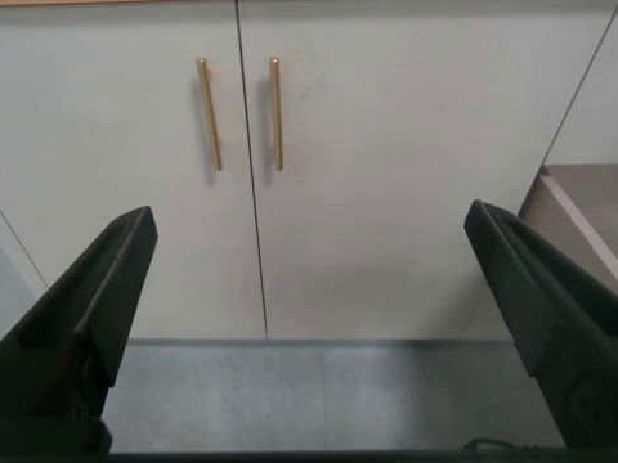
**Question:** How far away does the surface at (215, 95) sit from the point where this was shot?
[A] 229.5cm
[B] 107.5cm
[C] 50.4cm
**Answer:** C

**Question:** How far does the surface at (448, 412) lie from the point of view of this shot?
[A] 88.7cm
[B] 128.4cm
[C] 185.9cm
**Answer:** A

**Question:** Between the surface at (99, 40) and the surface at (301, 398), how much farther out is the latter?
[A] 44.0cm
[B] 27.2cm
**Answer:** A

